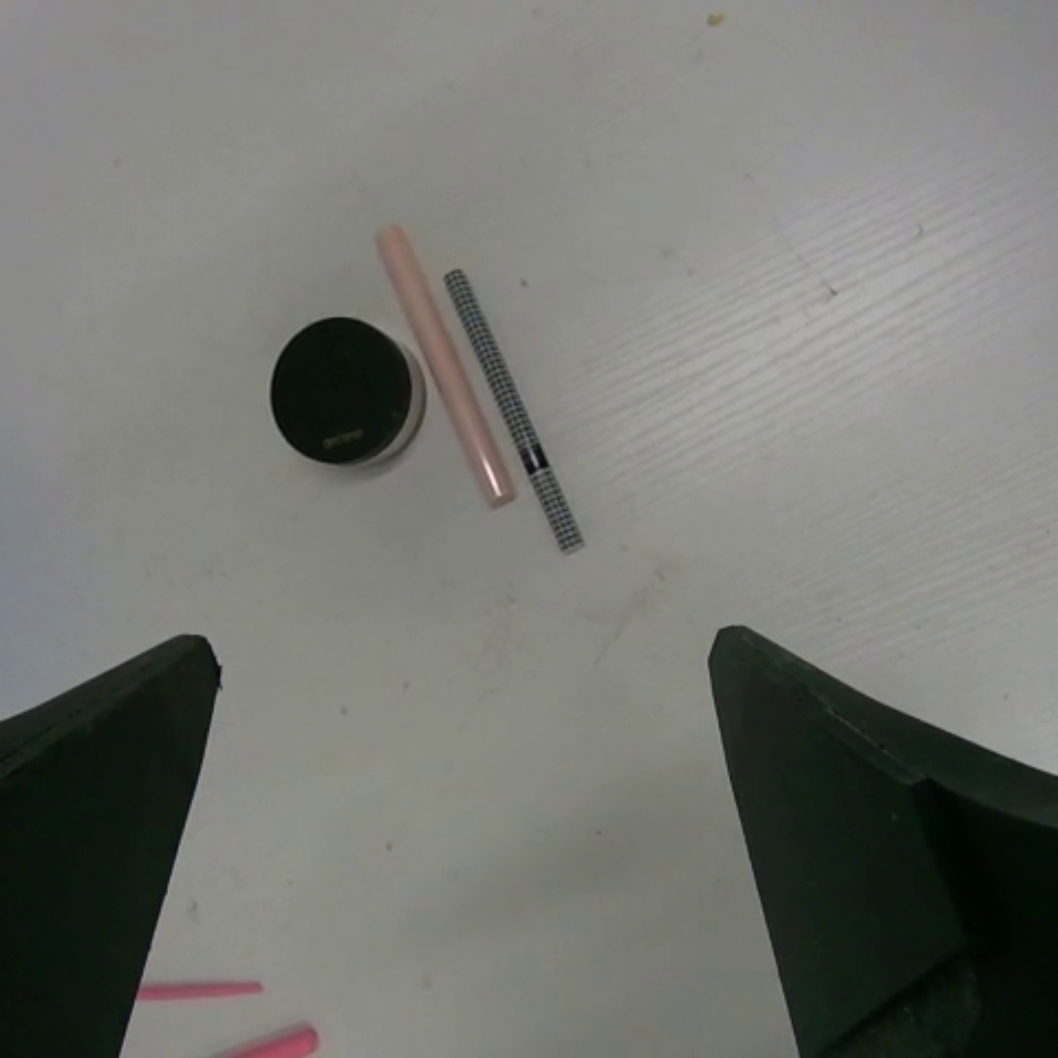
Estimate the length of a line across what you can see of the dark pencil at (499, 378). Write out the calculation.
True size: about 13.1 cm
Edge pixels: (452, 271), (575, 551)
Size in pixels = sqrt((575 - 452)^2 + (551 - 271)^2) = 306 px
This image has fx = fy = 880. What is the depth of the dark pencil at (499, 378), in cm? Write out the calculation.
Distance = focal length * true size / size in pixels = 880 * 13.1 / 306 = 37.7 cm
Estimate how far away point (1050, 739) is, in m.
0.314
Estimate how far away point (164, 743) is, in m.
0.127
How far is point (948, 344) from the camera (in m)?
0.324
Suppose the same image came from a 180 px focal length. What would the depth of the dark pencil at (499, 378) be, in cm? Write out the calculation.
Distance = focal length * true size / size in pixels = 180 * 13.1 / 306 = 7.7 cm
